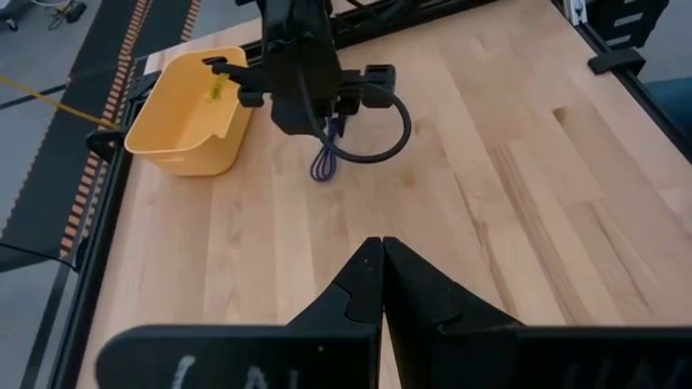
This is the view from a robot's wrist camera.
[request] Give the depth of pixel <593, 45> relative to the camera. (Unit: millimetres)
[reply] approximately 465mm
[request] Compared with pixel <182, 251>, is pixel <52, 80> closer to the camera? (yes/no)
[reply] no
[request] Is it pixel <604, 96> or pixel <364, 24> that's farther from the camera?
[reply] pixel <364, 24>
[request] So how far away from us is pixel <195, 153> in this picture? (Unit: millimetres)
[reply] approximately 464mm
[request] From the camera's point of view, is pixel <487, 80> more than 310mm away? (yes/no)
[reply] yes
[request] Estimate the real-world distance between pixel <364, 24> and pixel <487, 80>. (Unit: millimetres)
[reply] approximately 226mm
